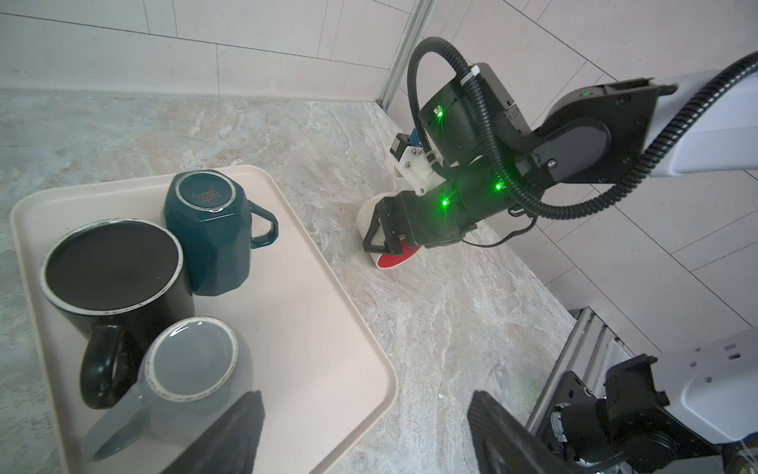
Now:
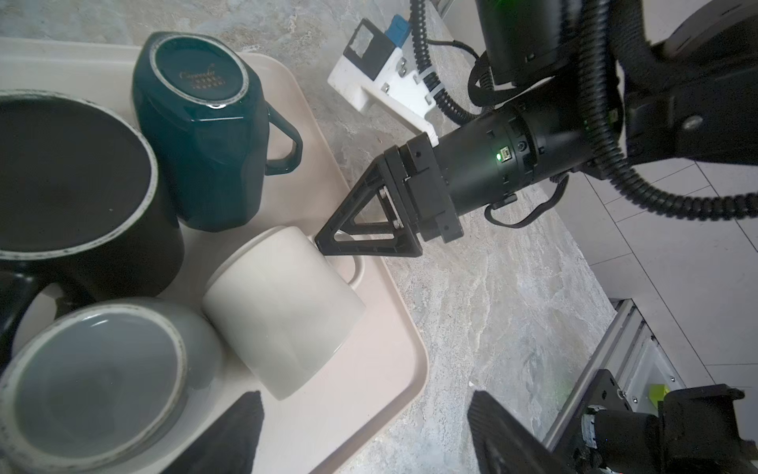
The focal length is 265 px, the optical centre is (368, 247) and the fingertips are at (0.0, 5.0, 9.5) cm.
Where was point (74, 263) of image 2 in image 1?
[137, 315]
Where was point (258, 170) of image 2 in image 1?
[245, 246]
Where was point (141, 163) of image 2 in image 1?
[172, 249]
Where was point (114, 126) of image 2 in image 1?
[155, 231]
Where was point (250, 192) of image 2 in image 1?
[241, 263]
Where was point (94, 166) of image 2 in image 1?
[145, 255]
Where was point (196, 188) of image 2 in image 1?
[203, 263]
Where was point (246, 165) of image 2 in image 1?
[237, 244]
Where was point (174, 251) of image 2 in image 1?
[189, 310]
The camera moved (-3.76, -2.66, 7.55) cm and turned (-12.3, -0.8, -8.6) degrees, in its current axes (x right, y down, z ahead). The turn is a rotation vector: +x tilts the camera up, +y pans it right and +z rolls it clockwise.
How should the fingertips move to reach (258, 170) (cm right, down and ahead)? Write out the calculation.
Match in image 1: (245, 246)
Lens distortion: small
With the camera's turn undone = (245, 246) rotated by (12.3, 0.8, 8.6) degrees = (252, 170)
Shift in x = 252 - 258 = -6 px, too small to triangulate
Depth ≈ 19.0 cm
Right of the camera ≈ -7.9 cm
Down from the camera ≈ -5.2 cm
From the fingertips = (right, down, depth) - fingertips = (-7.9, -5.2, 19.0) - (0.0, 5.0, 9.5) = (-7.9, -10.2, 9.5) cm
Between the fingers? no
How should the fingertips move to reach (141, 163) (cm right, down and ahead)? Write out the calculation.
Match in image 1: (172, 249)
Lens distortion: small
With the camera's turn undone = (172, 249) rotated by (12.3, 0.8, 8.6) degrees = (177, 162)
Shift in x = 177 - 141 = 36 px
Pixels from centre = 177 - 368 = -191 px
Depth = (focal length × move right - pixels from centre × move ahead) / shift = (265 × (-3.76) - (-191) × 7.55) / 36 = (-996.4 - (-1442.05)) / 36 = 445.65 / 36 = 12.4 cm
Right of the camera ≈ -10.6 cm
Down from the camera ≈ -3.7 cm
From the fingertips = (right, down, depth) - fingertips = (-10.6, -3.7, 12.4) - (0.0, 5.0, 9.5) = (-10.6, -8.7, 2.9) cm
Between the fingers? no
